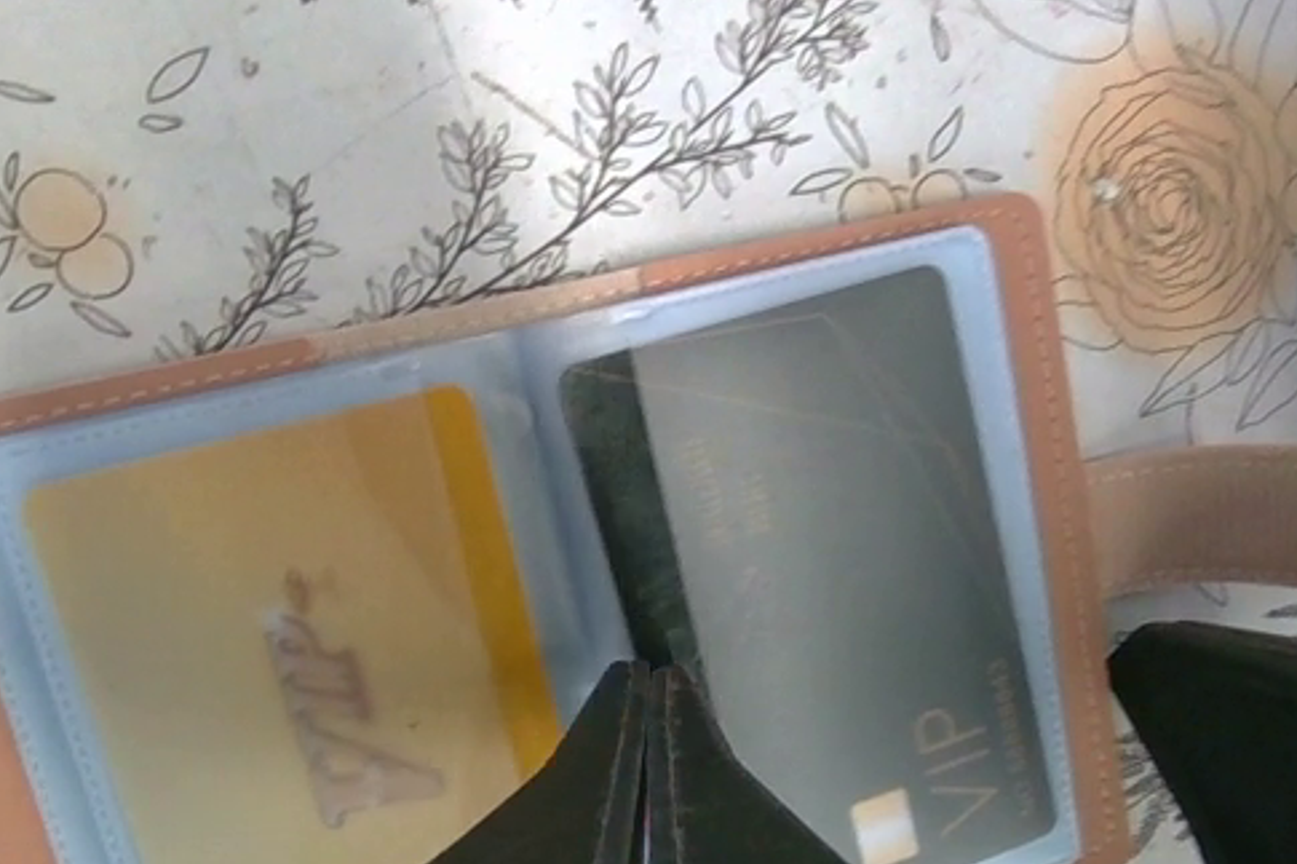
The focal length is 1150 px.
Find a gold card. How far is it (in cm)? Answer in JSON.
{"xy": [282, 573], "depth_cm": 14.0}
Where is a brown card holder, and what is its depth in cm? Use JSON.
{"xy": [1290, 517], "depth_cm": 16.3}
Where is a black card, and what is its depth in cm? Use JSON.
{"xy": [776, 432], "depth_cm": 15.1}
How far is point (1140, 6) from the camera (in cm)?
16.5
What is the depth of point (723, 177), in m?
0.156
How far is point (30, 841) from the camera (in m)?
0.142
